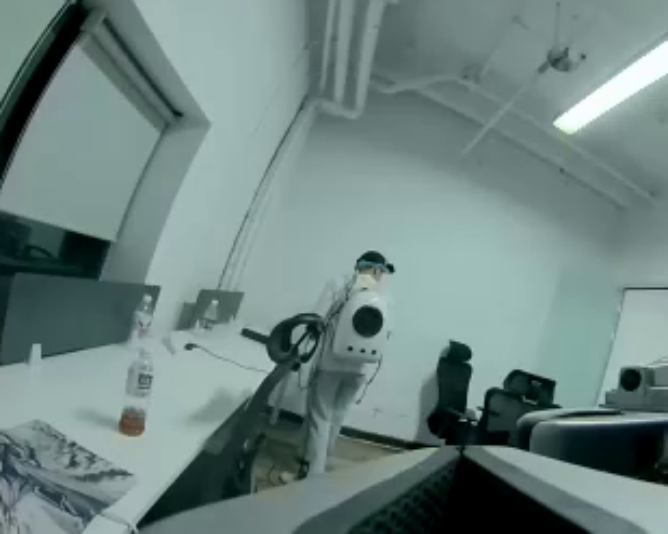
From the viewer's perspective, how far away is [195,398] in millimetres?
1082

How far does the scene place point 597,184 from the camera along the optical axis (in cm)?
259.3

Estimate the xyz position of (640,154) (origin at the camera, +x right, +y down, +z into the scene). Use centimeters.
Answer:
(278.4, -119.2, 212.0)

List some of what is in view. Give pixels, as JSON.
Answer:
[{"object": "white desk", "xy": [3, 388]}]

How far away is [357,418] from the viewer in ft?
8.720

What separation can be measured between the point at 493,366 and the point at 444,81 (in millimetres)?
2684

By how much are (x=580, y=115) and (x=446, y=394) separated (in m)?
2.404

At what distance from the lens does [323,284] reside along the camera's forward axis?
275.0cm

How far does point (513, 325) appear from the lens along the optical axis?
2.670 m

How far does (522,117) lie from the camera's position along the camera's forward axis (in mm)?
2622

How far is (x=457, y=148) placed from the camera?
282.9cm

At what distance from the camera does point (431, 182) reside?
2801 millimetres

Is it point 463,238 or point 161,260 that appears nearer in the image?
point 161,260

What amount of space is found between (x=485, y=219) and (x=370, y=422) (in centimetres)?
210.5

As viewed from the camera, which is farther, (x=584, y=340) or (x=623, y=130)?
(x=584, y=340)

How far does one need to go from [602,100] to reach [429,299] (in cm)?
200.7

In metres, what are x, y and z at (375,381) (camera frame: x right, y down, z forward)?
(0.311, 0.966, 2.675)

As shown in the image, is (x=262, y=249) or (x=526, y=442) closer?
(x=526, y=442)
